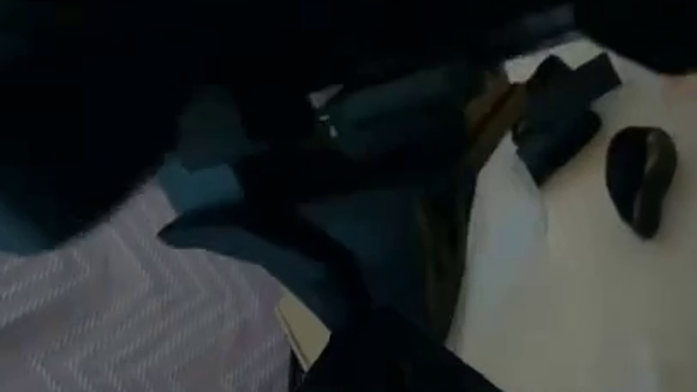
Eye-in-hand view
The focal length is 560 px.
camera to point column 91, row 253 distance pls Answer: 101.7 centimetres
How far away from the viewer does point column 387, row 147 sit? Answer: 10.1 centimetres
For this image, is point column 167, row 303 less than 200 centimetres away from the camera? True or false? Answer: true
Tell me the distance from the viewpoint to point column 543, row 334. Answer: 29.0 centimetres
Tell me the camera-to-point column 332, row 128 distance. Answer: 10.7 centimetres
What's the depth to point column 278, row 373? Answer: 110.9 centimetres
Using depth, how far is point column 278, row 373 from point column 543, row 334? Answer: 90.3 centimetres
